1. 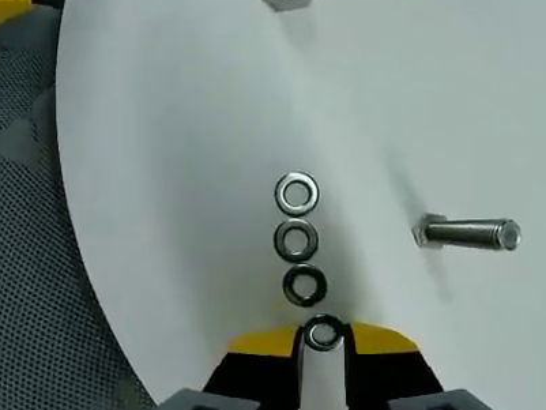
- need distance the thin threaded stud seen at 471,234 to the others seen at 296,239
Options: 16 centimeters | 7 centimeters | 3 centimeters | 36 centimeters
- 7 centimeters
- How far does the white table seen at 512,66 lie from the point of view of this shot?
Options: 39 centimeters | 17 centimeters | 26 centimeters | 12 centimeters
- 12 centimeters
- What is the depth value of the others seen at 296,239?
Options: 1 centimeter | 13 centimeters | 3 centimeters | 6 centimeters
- 13 centimeters
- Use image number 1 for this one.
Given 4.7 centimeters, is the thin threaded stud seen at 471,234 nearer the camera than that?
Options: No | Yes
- No
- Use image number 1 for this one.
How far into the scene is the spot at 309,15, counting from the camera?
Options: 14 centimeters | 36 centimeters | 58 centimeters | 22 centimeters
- 14 centimeters
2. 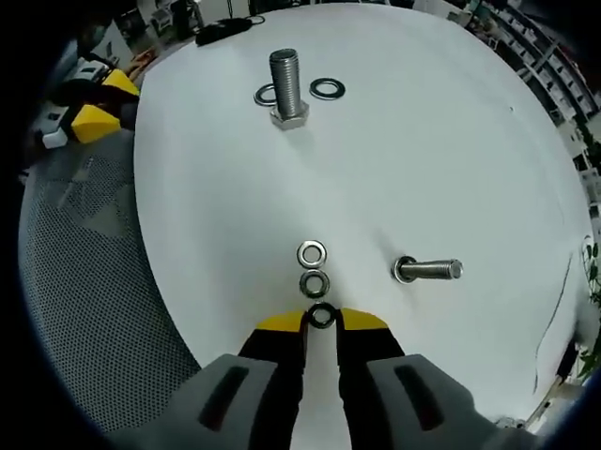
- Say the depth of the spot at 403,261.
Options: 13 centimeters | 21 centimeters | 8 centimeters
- 13 centimeters
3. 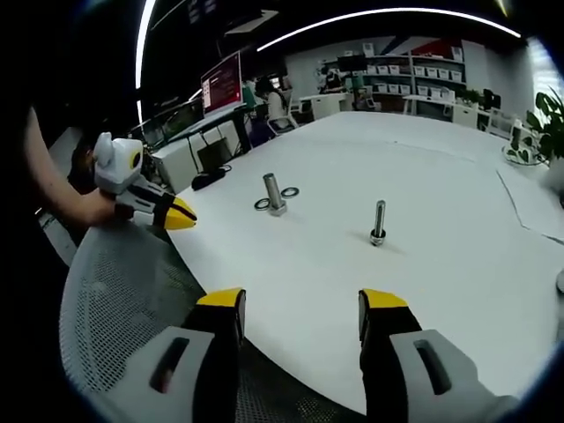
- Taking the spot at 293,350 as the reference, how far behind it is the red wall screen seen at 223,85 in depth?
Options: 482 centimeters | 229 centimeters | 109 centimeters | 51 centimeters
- 51 centimeters
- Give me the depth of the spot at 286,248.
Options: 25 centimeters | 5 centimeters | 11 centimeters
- 25 centimeters
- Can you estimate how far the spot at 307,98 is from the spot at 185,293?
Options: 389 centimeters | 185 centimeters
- 389 centimeters
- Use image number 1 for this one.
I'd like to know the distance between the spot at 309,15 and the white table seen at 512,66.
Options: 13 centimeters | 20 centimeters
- 13 centimeters
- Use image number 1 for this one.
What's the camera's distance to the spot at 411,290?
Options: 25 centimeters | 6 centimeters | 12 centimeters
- 12 centimeters
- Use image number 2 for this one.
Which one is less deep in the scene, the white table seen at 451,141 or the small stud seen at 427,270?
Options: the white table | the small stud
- the small stud
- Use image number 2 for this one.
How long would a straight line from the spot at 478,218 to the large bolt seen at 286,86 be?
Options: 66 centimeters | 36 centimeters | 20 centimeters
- 20 centimeters
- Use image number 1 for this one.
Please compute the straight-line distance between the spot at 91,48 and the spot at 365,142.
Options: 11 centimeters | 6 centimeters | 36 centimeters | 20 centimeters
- 20 centimeters
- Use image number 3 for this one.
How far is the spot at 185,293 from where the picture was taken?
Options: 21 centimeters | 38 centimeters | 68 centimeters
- 21 centimeters
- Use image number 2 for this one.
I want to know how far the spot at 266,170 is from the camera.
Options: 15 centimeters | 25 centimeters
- 15 centimeters
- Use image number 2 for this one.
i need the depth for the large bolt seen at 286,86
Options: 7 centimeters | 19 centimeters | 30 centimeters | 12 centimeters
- 12 centimeters
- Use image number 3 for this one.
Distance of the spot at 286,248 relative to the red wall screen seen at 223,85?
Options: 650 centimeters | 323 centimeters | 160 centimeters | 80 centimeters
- 80 centimeters
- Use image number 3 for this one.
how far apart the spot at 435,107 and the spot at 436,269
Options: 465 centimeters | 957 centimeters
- 465 centimeters
